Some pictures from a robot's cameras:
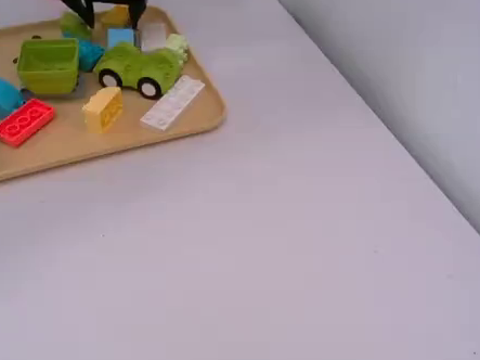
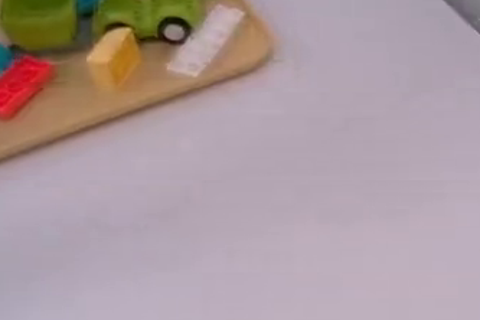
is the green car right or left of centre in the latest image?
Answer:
Left
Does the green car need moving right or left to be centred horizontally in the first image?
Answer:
Right
